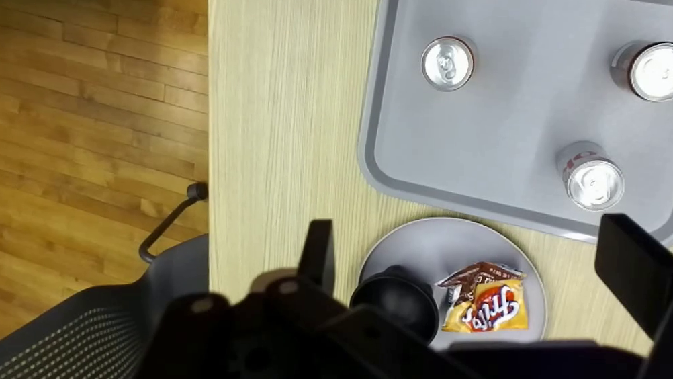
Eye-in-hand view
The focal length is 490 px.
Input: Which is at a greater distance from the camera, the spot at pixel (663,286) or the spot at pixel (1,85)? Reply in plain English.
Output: The farther one is the spot at pixel (1,85).
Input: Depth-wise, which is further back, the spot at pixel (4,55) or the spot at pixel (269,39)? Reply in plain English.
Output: The spot at pixel (4,55) is more distant.
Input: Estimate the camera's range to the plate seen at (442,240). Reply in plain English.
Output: Looks like 665 mm.
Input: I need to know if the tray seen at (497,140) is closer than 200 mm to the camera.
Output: no
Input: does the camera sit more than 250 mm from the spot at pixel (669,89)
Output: yes
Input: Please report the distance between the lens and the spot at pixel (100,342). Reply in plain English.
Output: Roughly 1100 mm from the viewpoint.
